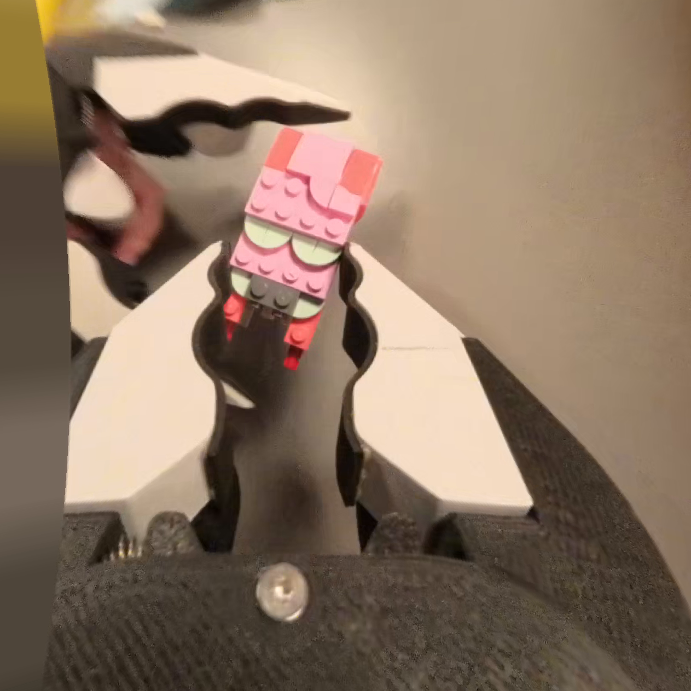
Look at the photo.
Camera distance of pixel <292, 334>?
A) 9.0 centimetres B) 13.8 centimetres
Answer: B
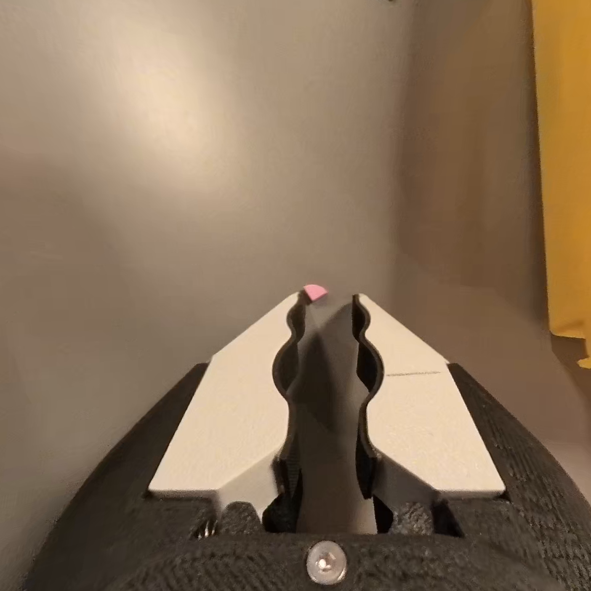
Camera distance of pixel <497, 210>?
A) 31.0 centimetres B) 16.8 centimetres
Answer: B
